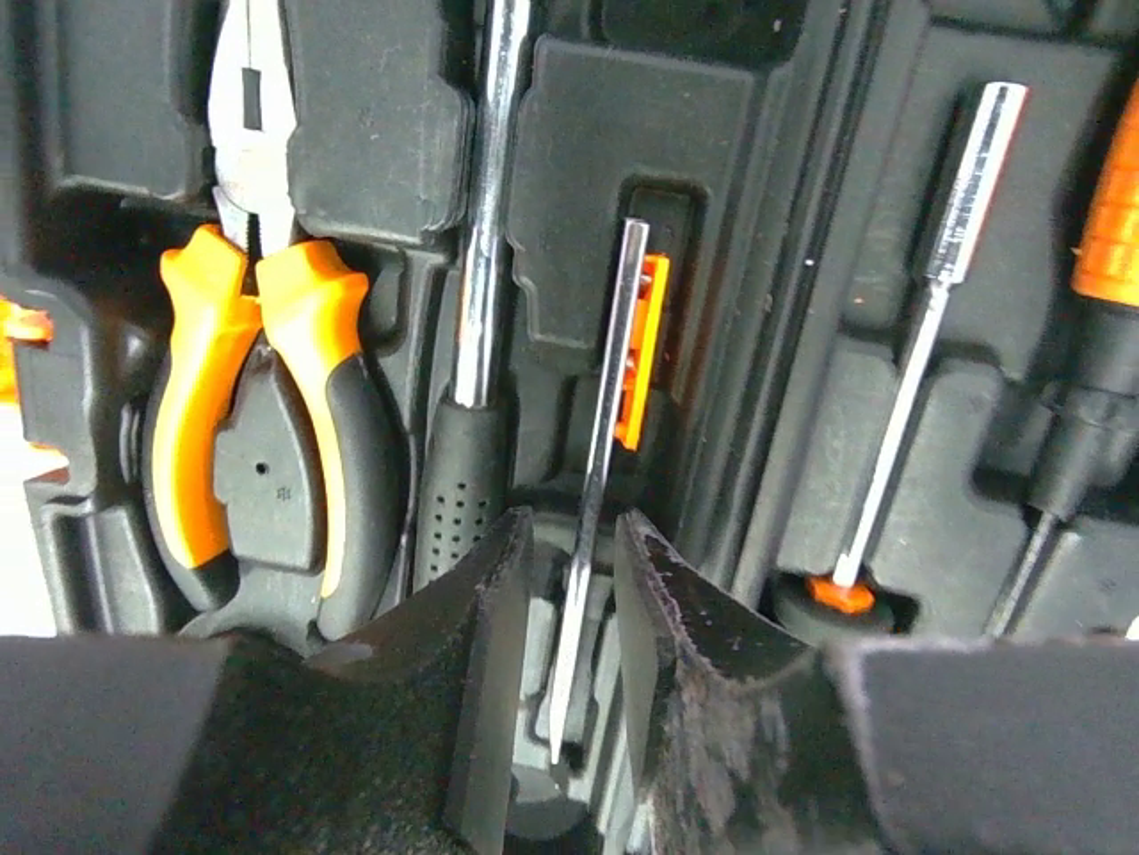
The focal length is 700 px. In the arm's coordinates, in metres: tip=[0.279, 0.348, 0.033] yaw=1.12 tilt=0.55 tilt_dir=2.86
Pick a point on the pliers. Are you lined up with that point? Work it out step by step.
Pliers: pixel (306, 301)
Where the gripper would land: (572, 522)
Offset right in the image ≈ -0.049 m
Offset up in the image ≈ 0.047 m
Image right, in the arm's axes = (cos(yaw), sin(yaw)) = (cos(1.12), sin(1.12)) = (0.436, 0.900)
Image up, in the arm's axes = (-sin(yaw), cos(yaw)) = (-0.900, 0.436)
Move = offset right · image right + offset up · image up = -0.049 · (0.436, 0.900) + 0.047 · (-0.900, 0.436) = (-0.064, -0.024) m
New position = tip + move = (0.279, 0.348) + (-0.064, -0.024) = (0.215, 0.324) m
Distance to move = √((-0.064)² + (-0.024)²) = 0.068 m
Lined up (within 0.02 m)? 0.068 ≥ 0.02, so no
